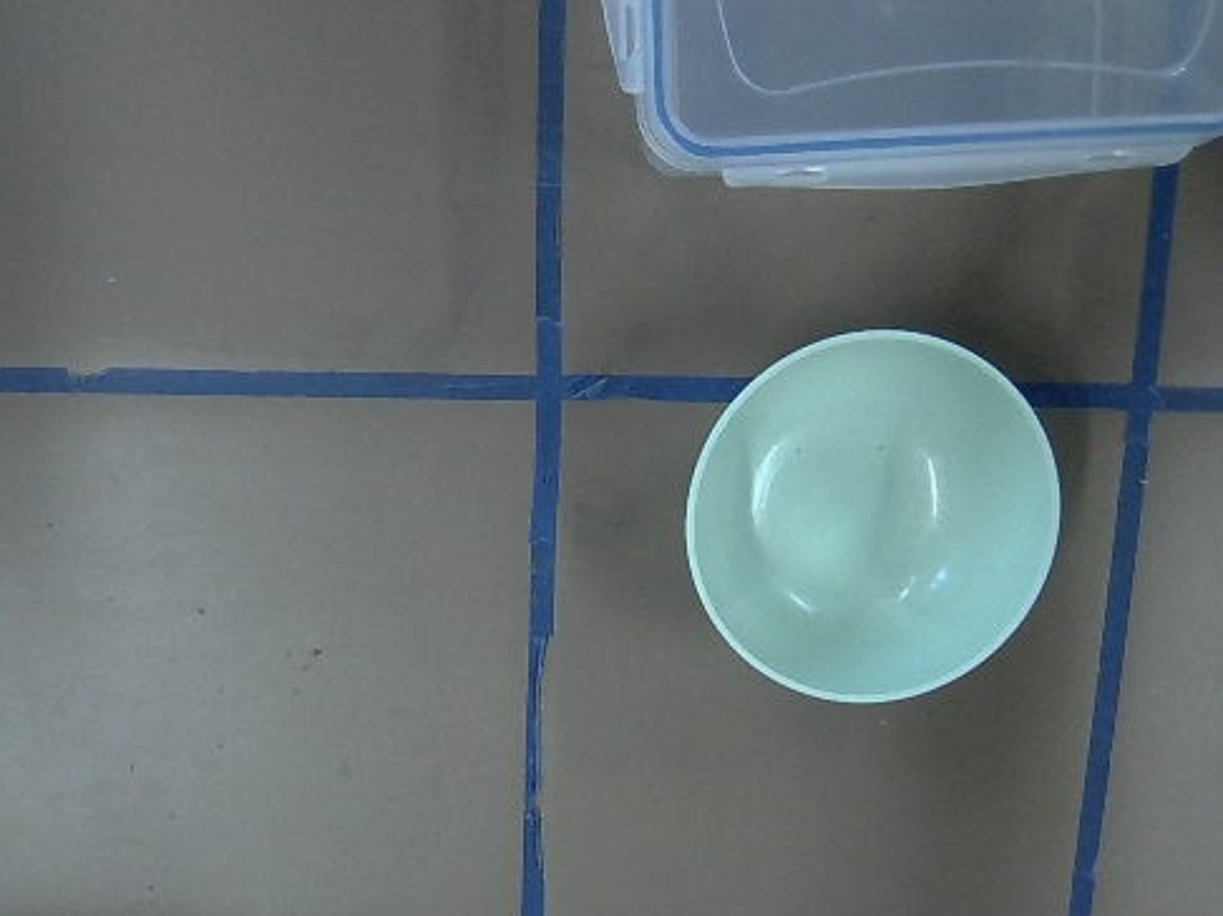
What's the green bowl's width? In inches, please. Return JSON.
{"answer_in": 5.3}

